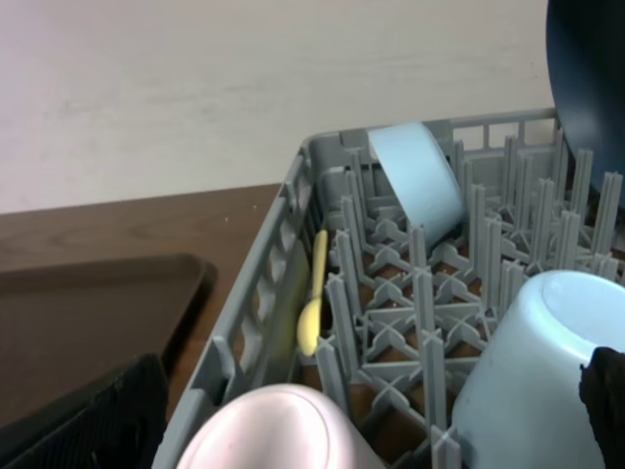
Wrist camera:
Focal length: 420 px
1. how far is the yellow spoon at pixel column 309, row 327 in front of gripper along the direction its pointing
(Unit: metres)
0.182 metres.
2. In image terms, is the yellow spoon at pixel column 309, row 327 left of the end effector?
Yep.
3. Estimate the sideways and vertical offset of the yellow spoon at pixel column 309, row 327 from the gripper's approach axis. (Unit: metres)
Left by 0.044 metres / down by 0.122 metres.
